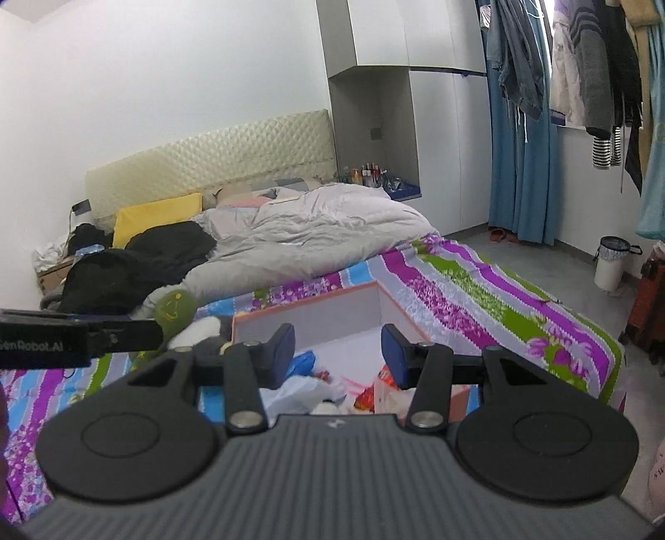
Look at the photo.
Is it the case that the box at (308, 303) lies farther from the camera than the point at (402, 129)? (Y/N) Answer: N
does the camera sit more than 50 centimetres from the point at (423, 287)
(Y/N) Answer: Y
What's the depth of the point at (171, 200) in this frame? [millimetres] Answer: roughly 1785 millimetres
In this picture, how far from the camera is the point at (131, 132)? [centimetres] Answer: roughly 165.5 centimetres
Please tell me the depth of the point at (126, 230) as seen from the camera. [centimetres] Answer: roughly 157.8 centimetres
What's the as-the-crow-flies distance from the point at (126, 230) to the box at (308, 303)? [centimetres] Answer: roughly 159.9 centimetres
